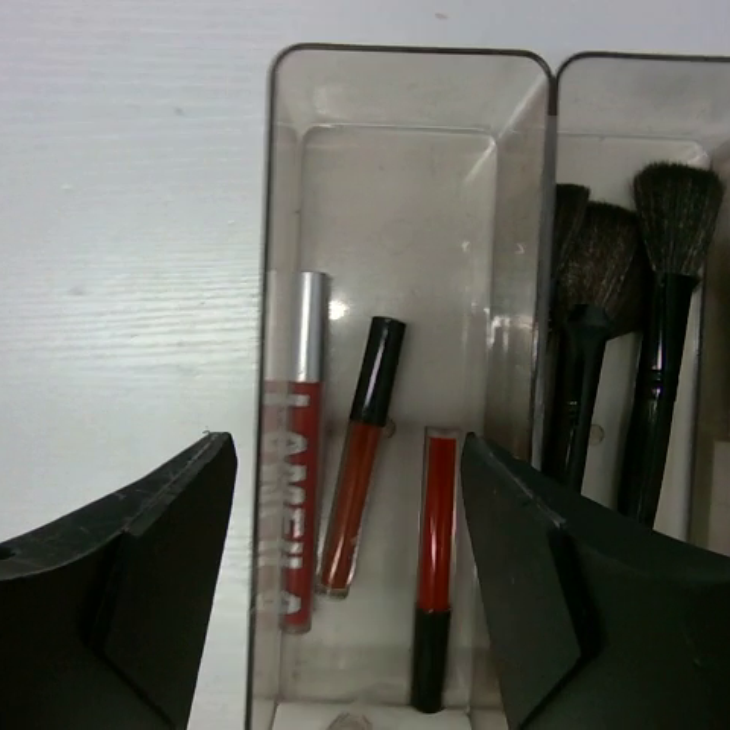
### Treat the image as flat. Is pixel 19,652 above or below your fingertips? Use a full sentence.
In the image, pixel 19,652 is below the fingertips.

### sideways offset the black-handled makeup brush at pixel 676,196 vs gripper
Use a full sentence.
The left/right displacement of the black-handled makeup brush at pixel 676,196 relative to the tool tip is 11.5cm to the right.

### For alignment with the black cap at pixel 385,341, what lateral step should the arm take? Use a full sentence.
Measured left/right from the fingertips, the black cap at pixel 385,341 sits 1.4cm to the right.

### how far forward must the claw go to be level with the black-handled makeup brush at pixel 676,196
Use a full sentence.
In the pointing direction, the distance still to close between the jaws and the black-handled makeup brush at pixel 676,196 is 9.8cm.

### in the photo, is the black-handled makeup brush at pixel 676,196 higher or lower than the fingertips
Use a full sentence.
The black-handled makeup brush at pixel 676,196 is higher in the photo.

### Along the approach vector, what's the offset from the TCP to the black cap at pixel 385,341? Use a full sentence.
Looking down the gripper's axis, the fingertips are behind the black cap at pixel 385,341 by 6.4cm.

